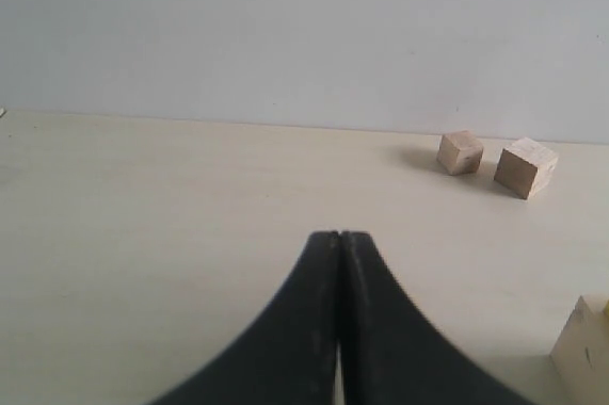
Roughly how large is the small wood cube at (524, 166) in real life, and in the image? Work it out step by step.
Physical size ≈ 6.7 cm
Edges: (512, 190), (538, 143)
Size in the image = √((538 − 512)² + (190 − 143)²) = 54 px
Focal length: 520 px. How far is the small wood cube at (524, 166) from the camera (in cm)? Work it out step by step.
Distance from the camera = focal length × physical size / size in the image = 520 × 6.7 / 54 = 64.5 cm
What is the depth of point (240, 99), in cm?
70.6
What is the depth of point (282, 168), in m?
0.648
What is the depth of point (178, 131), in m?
0.695
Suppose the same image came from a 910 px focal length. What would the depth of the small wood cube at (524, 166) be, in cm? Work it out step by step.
Distance from the camera = focal length × physical size / size in the image = 910 × 6.7 / 54 = 112.9 cm
